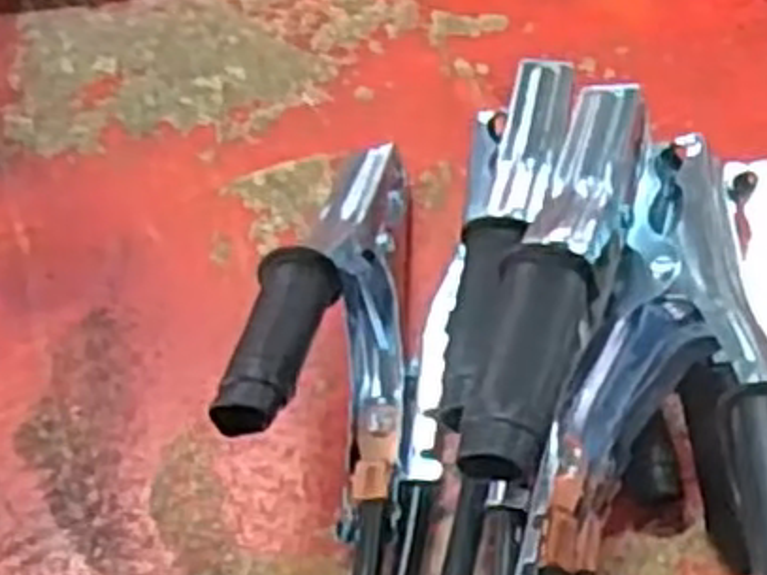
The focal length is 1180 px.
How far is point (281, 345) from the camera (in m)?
0.33
